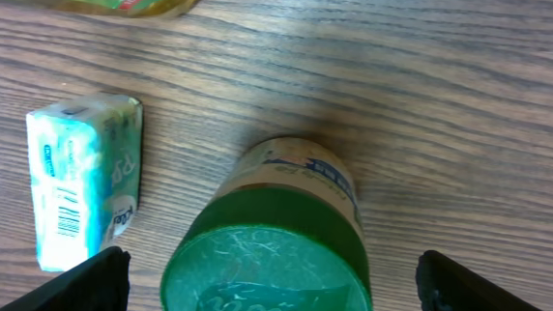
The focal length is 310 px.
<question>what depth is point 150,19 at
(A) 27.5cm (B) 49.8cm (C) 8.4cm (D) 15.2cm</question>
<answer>(D) 15.2cm</answer>
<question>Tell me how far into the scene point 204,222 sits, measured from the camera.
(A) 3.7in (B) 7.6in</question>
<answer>(A) 3.7in</answer>
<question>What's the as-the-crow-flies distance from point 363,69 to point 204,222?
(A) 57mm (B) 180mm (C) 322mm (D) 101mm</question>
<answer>(D) 101mm</answer>
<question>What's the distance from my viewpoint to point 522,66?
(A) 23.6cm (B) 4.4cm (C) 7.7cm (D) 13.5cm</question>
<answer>(D) 13.5cm</answer>
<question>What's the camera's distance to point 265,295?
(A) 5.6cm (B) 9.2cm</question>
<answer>(B) 9.2cm</answer>
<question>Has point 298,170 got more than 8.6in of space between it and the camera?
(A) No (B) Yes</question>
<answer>(A) No</answer>
